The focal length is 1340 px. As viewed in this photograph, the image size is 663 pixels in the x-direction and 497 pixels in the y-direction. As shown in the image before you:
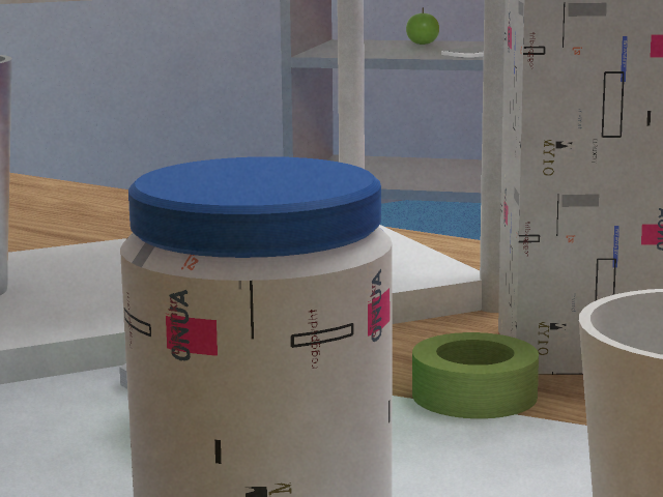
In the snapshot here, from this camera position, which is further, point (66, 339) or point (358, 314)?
point (66, 339)

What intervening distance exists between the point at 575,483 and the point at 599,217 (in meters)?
0.134

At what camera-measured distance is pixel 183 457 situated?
39.1 centimetres

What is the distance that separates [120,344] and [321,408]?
9.03 inches

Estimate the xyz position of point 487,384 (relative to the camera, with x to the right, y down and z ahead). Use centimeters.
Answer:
(6.1, 5.4, 53.0)

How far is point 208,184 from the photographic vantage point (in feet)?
1.310

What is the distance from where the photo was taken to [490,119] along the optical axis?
647 mm

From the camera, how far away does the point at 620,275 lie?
571mm

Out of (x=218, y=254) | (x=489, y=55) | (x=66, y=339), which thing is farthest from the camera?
(x=489, y=55)

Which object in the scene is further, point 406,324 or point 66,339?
point 406,324

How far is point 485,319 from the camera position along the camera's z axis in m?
0.660

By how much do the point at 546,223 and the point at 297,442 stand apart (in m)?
0.215

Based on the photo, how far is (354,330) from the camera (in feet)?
1.273

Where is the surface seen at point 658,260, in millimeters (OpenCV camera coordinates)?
(138, 5, 569)

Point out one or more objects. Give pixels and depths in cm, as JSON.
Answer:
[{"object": "jar", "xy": [259, 330], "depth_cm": 37.5}]

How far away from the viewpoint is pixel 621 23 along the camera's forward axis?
1.784ft

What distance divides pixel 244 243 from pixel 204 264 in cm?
1.3

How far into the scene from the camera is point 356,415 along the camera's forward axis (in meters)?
0.395
